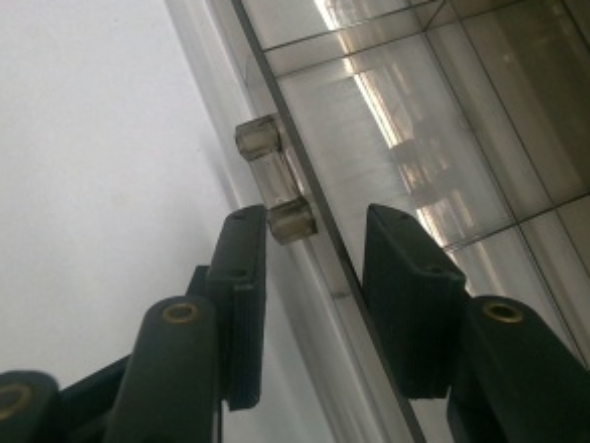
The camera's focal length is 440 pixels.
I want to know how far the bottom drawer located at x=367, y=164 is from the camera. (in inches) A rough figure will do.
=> 6 inches
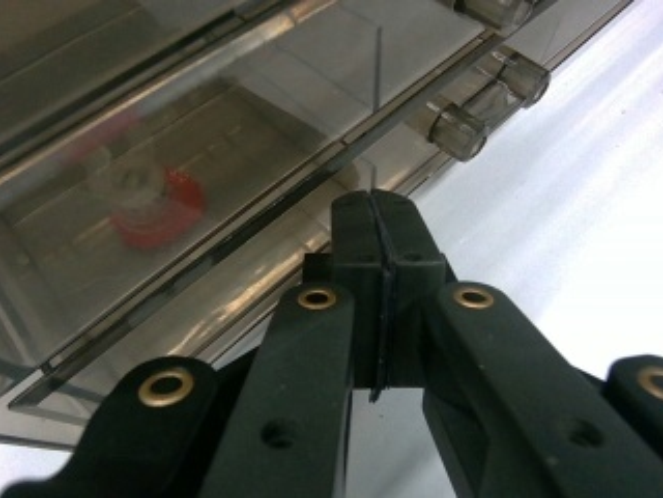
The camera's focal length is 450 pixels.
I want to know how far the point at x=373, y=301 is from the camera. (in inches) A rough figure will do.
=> 3 inches
